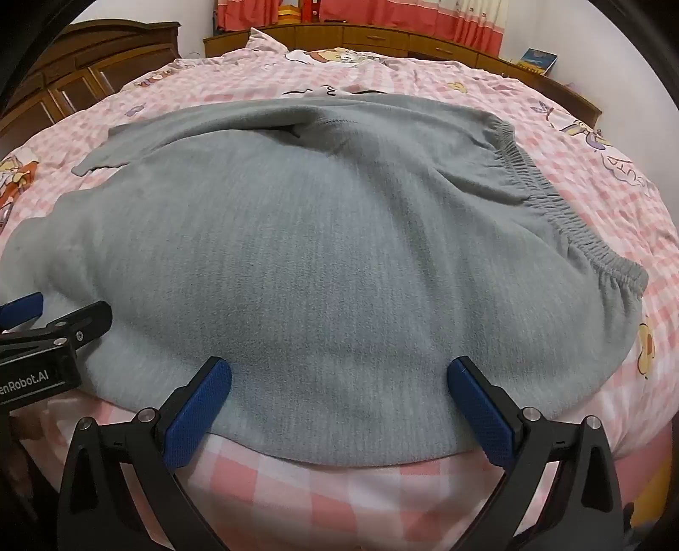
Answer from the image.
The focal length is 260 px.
The spot at column 496, row 178 or the spot at column 423, row 122, farther from camera?
spot at column 423, row 122

I want to know how far the spot at column 500, row 116 is from the camera. (in cm) Number only.
31.7

Would the spot at column 378, row 320 be more than 16 cm from the camera in this shot?
no

